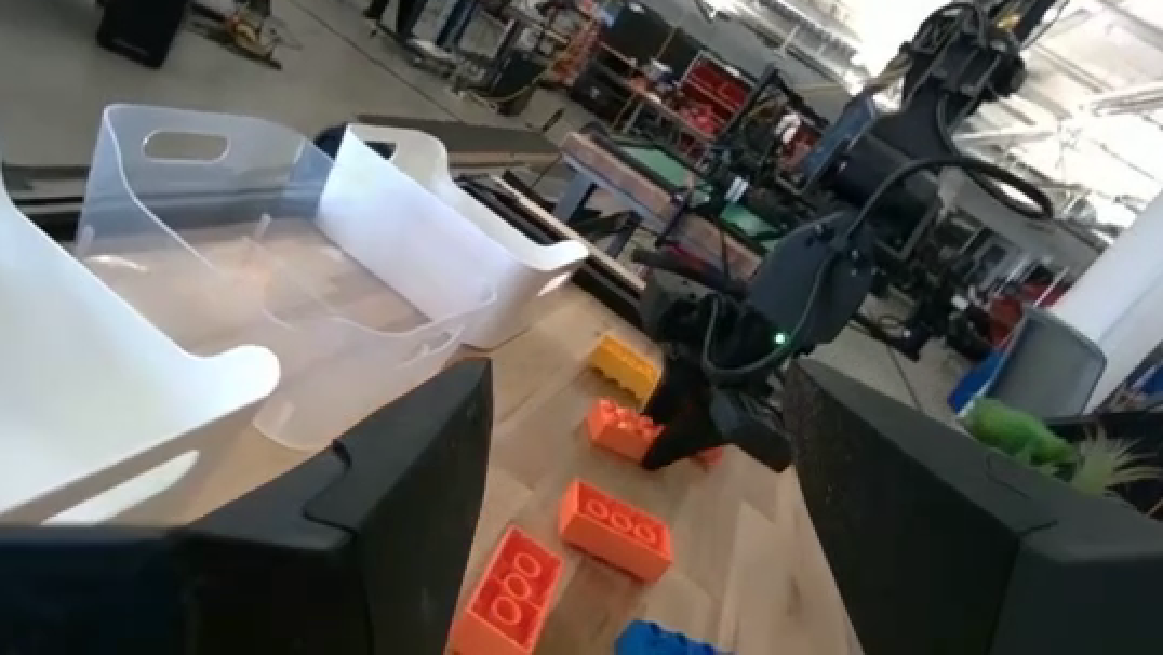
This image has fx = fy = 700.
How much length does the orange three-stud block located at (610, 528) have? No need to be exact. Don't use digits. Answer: Seven centimetres
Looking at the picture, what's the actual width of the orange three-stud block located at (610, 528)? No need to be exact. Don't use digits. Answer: Three centimetres
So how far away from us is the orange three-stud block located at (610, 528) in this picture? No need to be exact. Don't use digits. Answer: Thirty-eight centimetres
